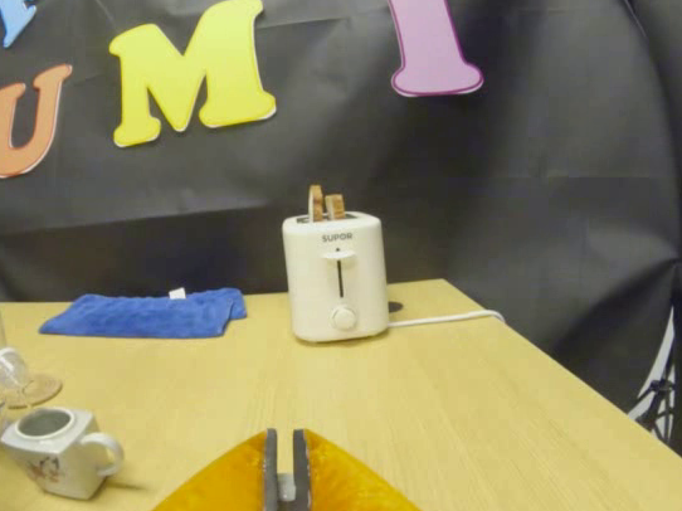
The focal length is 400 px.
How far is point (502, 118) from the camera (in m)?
0.574
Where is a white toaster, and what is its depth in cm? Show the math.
Location: (334, 246)
Edge pixels: (287, 281), (384, 271)
Size in the image = √((384 - 287)² + (281 - 271)²) = 98 px
True size ≈ 12.0 cm
Depth = focal length · true size / size in the image = 400 · 12.0 / 98 = 49.0 cm
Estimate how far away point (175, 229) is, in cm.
75.6
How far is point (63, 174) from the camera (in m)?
0.787
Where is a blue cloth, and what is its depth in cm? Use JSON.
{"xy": [155, 319], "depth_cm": 62.4}
